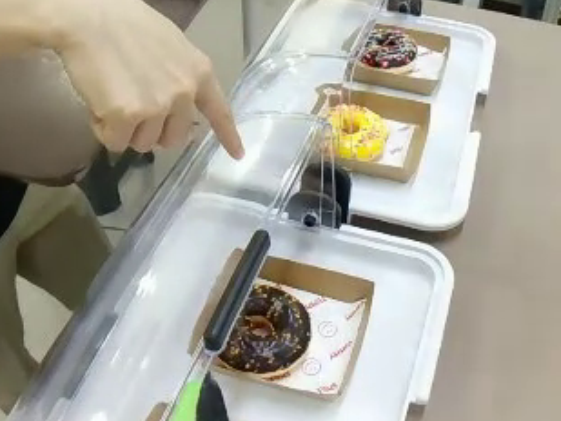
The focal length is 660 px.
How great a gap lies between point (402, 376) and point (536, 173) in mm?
370

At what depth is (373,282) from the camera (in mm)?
635

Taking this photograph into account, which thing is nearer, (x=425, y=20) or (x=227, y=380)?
(x=227, y=380)

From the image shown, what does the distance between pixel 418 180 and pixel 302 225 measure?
0.16 m

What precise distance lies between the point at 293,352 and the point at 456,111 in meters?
0.42

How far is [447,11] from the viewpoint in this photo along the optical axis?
3.429ft

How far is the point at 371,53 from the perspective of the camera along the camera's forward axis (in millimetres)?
879

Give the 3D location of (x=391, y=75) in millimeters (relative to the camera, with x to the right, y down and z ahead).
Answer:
(145, -179, 848)

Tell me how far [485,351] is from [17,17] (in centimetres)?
52.0

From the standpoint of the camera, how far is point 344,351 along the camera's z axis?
0.60m

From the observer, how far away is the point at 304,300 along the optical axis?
64.0 cm

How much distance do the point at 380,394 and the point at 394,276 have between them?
136 mm

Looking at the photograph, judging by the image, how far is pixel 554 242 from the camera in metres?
0.73

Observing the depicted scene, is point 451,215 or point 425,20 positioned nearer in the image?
point 451,215

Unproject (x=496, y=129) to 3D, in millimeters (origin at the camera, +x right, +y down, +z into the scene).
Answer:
(295, -110, 864)

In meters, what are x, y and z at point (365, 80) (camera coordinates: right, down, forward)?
(0.112, -0.173, 0.859)

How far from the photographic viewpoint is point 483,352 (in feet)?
2.06

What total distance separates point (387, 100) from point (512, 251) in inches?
9.65

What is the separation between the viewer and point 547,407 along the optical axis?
58.4 centimetres

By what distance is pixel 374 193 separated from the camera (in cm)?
73.5
